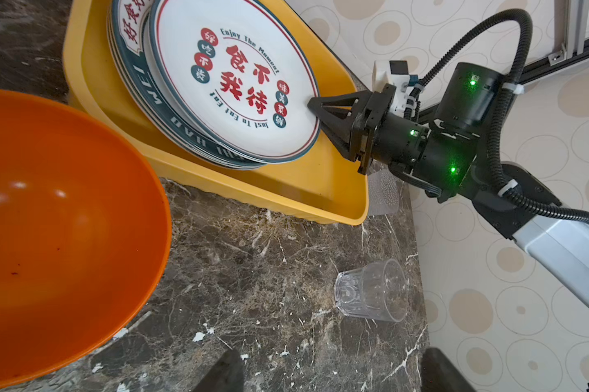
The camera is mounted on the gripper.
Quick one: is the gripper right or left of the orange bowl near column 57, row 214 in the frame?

right

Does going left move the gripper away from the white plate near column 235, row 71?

no

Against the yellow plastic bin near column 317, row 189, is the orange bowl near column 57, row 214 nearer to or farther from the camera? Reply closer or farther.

closer

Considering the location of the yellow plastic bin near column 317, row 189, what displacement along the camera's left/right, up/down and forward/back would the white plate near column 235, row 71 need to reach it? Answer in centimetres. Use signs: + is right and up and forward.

8.3, -11.2, 13.7

